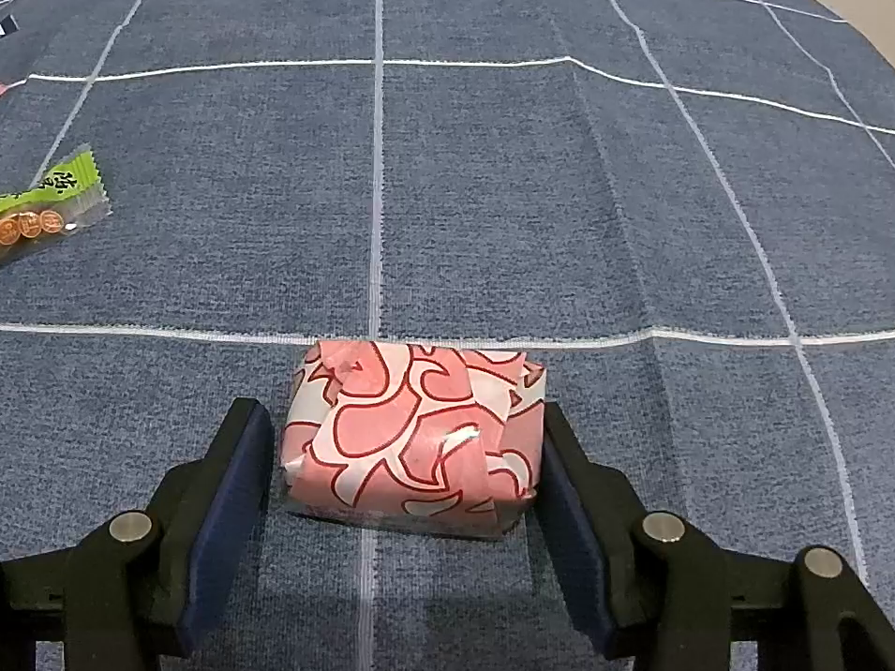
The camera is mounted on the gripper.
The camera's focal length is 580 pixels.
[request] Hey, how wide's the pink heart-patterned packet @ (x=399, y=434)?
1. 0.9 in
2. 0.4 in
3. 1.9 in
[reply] 3
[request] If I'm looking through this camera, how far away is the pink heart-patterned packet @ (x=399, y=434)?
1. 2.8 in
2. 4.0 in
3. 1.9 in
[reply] 2
